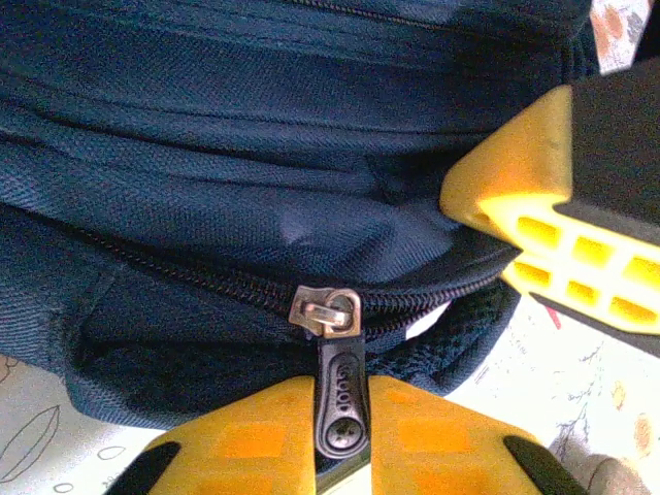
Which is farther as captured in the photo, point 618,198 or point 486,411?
point 486,411

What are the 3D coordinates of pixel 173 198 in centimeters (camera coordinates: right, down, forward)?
(-3.6, -1.1, 9.1)

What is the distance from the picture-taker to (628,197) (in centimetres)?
7.6

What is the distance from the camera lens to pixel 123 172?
0.292 ft

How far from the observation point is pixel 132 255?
9.5 centimetres

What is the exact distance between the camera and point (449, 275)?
0.10 metres

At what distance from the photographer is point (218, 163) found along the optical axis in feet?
0.31

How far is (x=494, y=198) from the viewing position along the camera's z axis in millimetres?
94

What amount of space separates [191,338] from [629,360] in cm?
29.8

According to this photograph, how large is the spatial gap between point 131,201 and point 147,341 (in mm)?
34

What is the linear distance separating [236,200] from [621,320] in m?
0.10

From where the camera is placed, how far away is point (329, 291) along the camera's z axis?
9.7 centimetres

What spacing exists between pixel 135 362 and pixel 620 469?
239mm

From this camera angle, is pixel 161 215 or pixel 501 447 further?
pixel 161 215

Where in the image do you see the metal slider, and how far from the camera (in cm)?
(327, 310), 9.5 cm

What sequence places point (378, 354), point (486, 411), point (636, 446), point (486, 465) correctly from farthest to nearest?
point (636, 446)
point (486, 411)
point (378, 354)
point (486, 465)

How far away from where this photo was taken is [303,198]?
0.329ft

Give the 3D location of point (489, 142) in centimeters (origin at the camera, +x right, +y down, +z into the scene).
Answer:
(4.1, -2.8, 10.6)
